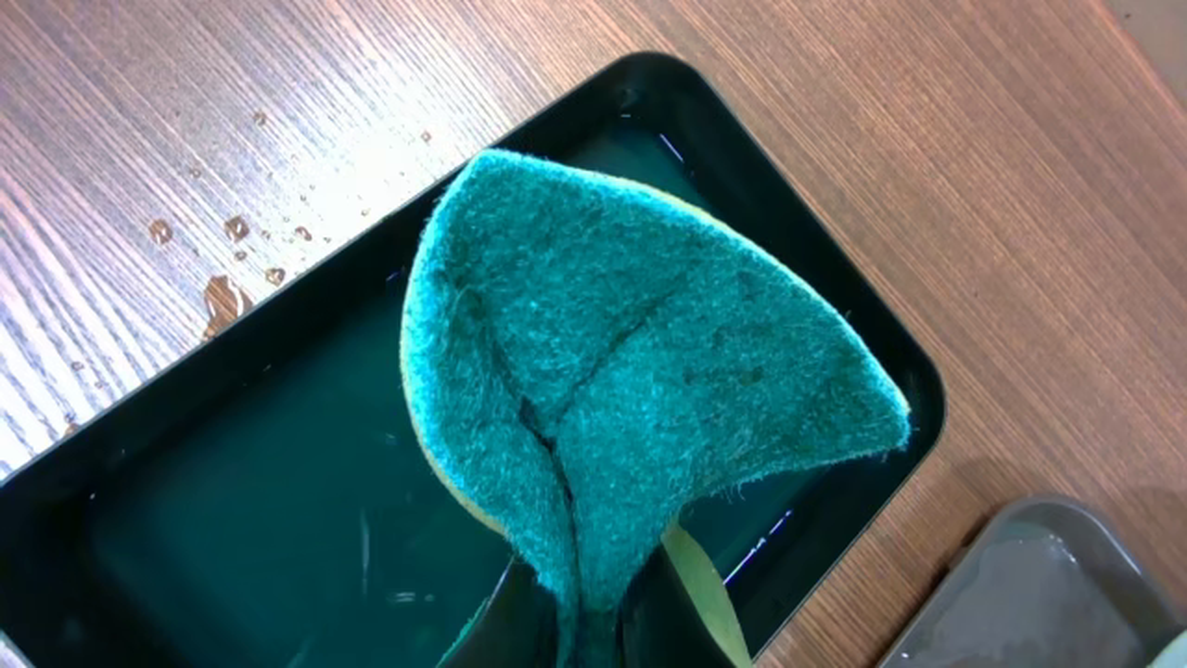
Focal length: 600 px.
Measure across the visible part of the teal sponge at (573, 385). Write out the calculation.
Physical size ≈ 4.9 cm
Opposite edges: (445, 480), (759, 249)
Size in the image = √((759 − 445)² + (480 − 249)²) = 390 px
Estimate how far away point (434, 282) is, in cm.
7.1
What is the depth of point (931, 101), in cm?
30.9
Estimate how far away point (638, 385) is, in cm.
8.4
